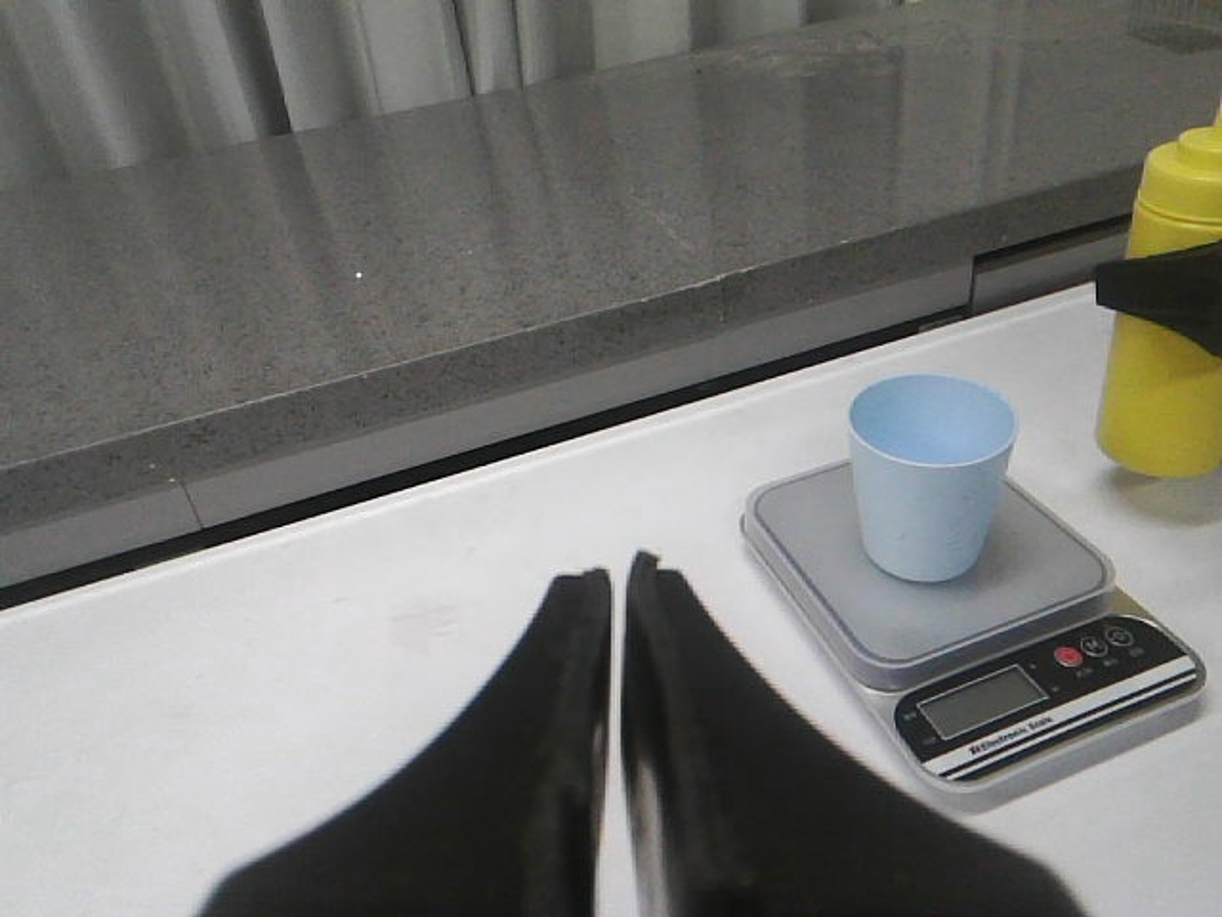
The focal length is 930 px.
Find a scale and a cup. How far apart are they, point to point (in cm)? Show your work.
Scale: at (1011, 698), depth: about 42.2 cm
Cup: at (928, 472), depth: about 41.1 cm
Offset in the image plane: about 10.9 cm
Depth offset = 42.2 - 41.1 = 1.1 cm
Distance = sqrt(offset in the image plane^2 + depth offset^2) = sqrt(10.9^2 + 1.1^2) = 11.0 cm
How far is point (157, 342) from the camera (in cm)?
65.9
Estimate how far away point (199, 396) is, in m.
0.59
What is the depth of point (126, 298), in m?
0.73
